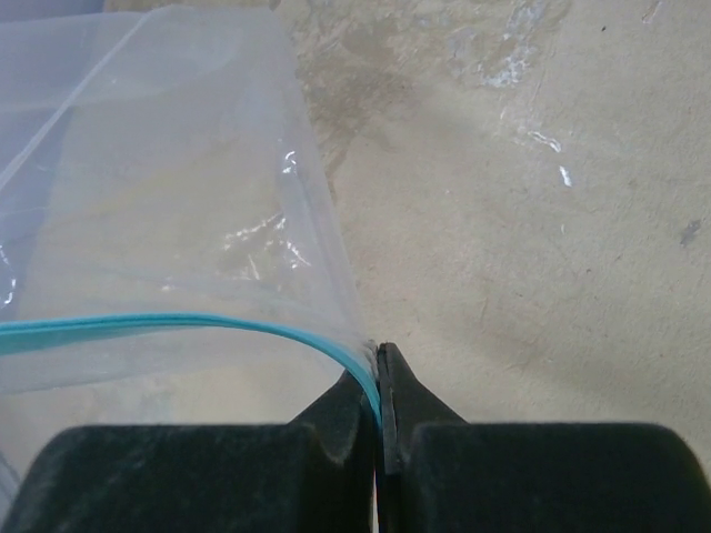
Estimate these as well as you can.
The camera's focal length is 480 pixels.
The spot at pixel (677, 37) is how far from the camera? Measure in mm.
That's 184 mm.

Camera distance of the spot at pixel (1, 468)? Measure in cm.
I'd say 45.4 cm.

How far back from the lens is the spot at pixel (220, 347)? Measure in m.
Roughly 0.308 m from the viewpoint.

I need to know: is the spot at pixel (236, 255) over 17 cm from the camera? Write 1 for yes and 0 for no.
1

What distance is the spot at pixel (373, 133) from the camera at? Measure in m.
0.260 m or so.

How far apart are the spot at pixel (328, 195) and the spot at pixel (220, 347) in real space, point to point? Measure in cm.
Just about 11.8 cm.

